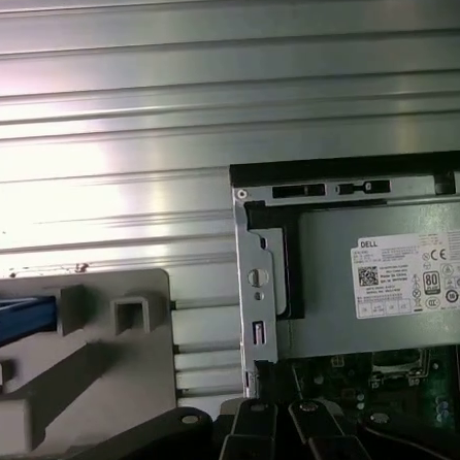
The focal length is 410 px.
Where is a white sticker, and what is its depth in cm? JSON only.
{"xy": [413, 273], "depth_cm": 21.6}
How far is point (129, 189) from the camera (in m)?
0.374
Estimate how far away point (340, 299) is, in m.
0.215
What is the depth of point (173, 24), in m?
0.382
